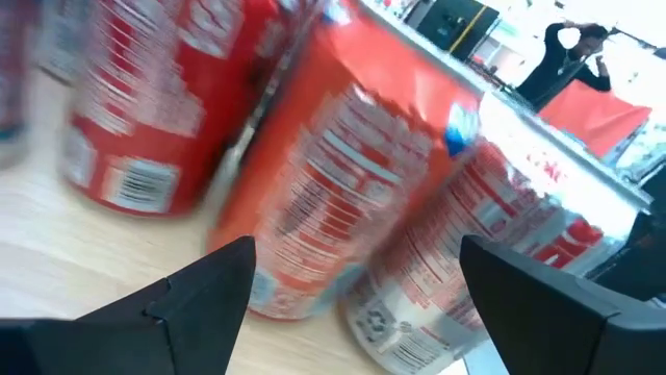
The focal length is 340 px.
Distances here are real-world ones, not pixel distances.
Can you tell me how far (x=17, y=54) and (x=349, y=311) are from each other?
0.17 meters

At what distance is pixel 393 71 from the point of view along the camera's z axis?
3.69 inches

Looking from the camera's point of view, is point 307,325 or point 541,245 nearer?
point 541,245

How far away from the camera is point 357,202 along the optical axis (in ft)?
0.35

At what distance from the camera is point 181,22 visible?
102 millimetres

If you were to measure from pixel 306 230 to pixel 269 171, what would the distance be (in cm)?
2.5

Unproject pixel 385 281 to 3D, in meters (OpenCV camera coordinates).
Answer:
(0.025, 0.041, 0.150)

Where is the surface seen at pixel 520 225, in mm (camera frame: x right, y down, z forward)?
(65, 12, 115)

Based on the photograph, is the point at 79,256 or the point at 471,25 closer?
the point at 79,256

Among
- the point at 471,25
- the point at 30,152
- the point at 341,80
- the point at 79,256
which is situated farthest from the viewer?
the point at 471,25

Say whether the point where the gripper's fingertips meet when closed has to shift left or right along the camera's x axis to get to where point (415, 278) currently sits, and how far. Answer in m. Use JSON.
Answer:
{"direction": "right", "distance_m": 0.025}

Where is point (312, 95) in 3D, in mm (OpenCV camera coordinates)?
(-5, -30, 106)

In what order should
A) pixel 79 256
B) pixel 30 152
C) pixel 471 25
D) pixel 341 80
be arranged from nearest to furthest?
pixel 341 80
pixel 79 256
pixel 30 152
pixel 471 25

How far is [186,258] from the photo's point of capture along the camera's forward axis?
0.483ft

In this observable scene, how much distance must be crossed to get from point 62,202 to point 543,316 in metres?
0.17

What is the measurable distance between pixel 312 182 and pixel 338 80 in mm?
32

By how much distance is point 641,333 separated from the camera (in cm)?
5.1

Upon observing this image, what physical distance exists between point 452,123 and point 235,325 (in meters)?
0.08

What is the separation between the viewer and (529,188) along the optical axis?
0.11 metres

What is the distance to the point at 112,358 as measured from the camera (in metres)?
0.05

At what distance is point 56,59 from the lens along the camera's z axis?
7.14 inches

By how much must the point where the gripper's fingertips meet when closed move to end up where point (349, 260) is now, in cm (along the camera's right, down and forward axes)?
(-0.4, 0.7, 1.4)

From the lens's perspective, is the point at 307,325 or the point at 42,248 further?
the point at 307,325

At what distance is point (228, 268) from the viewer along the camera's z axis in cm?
8.4

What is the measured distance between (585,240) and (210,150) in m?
0.14

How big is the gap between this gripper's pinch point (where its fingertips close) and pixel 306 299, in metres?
0.04

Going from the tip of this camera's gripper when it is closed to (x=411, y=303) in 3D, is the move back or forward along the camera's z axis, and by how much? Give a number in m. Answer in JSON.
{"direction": "forward", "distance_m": 0.032}
